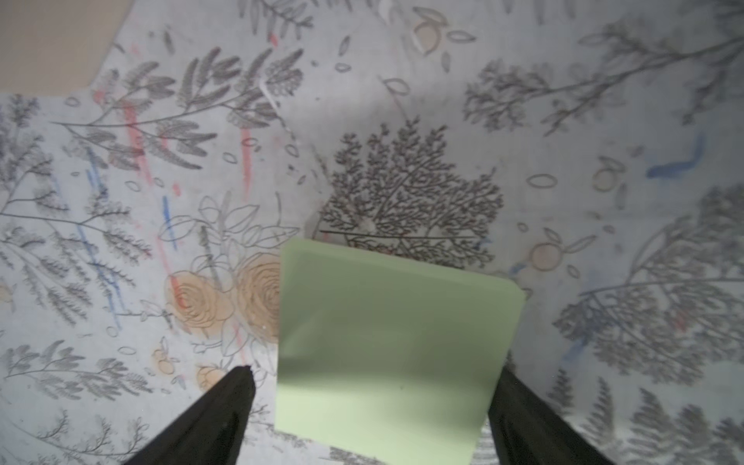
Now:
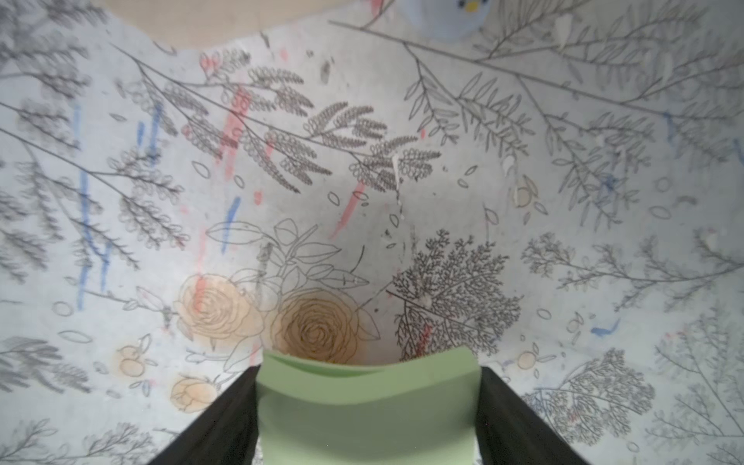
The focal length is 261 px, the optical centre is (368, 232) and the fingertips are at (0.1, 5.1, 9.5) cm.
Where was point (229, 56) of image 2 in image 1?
[106, 80]
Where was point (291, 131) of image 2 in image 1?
[171, 115]
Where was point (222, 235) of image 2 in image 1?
[169, 235]
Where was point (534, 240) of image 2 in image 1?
[472, 84]
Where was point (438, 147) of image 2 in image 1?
[296, 43]
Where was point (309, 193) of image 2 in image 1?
[209, 163]
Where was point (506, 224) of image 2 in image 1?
[421, 85]
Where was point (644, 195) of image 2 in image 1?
out of view
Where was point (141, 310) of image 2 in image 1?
[151, 319]
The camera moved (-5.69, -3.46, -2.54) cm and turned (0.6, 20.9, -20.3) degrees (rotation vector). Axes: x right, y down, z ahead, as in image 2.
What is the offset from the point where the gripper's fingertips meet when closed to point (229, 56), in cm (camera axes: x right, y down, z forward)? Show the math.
Same point in image 1: (106, 80)
Lens distortion: small
Without the rotation = (106, 80) rotated by (-0.6, -20.9, 20.3) degrees = (-60, -159)
Disparity in x = -60 - 229 = -289 px
Pixels from centre = -60 - 368 = -428 px
Depth = (focal length * move right - pixels from centre * move ahead) / disparity = (261 * (-5.69) - (-428) * (-2.54)) / (-289) = (-1485.09 - 1087.12) / (-289) = -2572.21 / (-289) = 8.9 cm
Right of the camera ≈ -4.8 cm
Down from the camera ≈ -5.6 cm
Offset = (right, down, depth) - fingertips = (-4.8, -5.6, 8.9) - (0.1, 5.1, 9.5) = (-4.9, -10.7, -0.6) cm
Would closing now pinch that exact spot? no
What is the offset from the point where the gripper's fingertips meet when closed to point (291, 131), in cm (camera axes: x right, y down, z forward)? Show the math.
Same point in image 1: (171, 115)
Lens distortion: small
Without the rotation = (171, 115) rotated by (-0.6, -20.9, 20.3) degrees = (50, -39)
Disparity in x = 50 - 291 = -241 px
Pixels from centre = 50 - 368 = -318 px
Depth = (focal length * move right - pixels from centre * move ahead) / disparity = (261 * (-5.69) - (-318) * (-2.54)) / (-241) = (-1485.09 - 807.72) / (-241) = -2292.81 / (-241) = 9.5 cm
Right of the camera ≈ -2.8 cm
Down from the camera ≈ -3.4 cm
Offset = (right, down, depth) - fingertips = (-2.8, -3.4, 9.5) - (0.1, 5.1, 9.5) = (-2.9, -8.5, 0.0) cm
Would closing now pinch that exact spot? no
